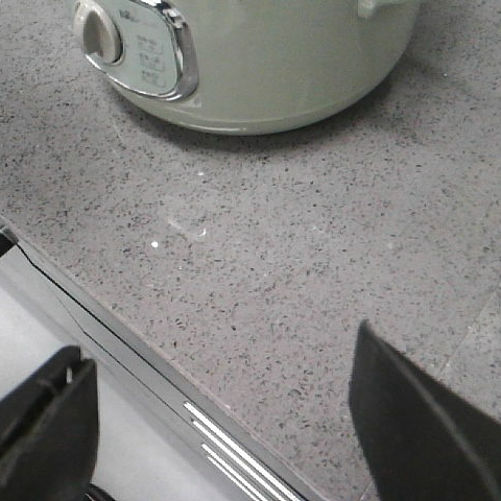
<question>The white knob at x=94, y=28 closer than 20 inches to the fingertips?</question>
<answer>Yes</answer>
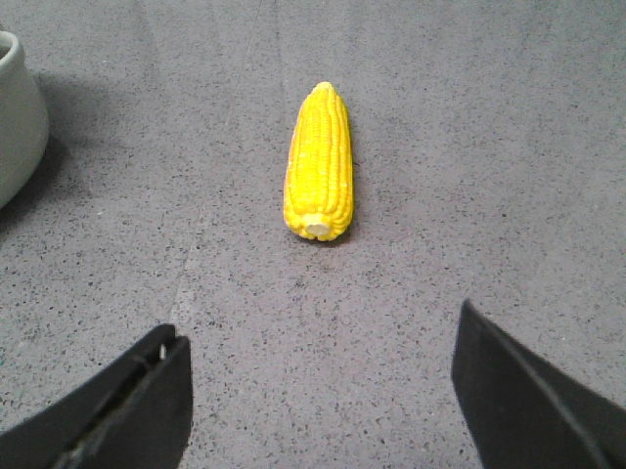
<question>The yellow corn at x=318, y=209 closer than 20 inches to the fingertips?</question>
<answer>Yes</answer>
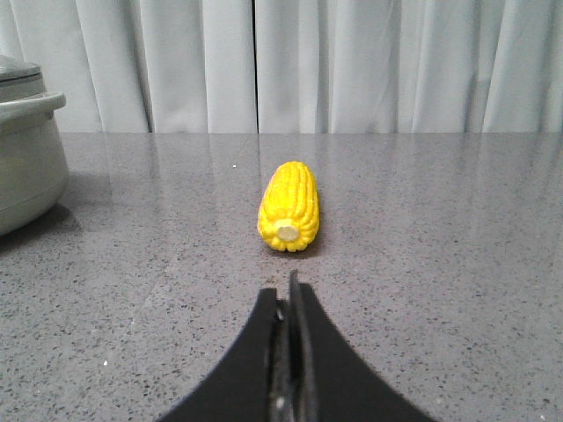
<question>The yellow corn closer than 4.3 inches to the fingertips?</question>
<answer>No</answer>
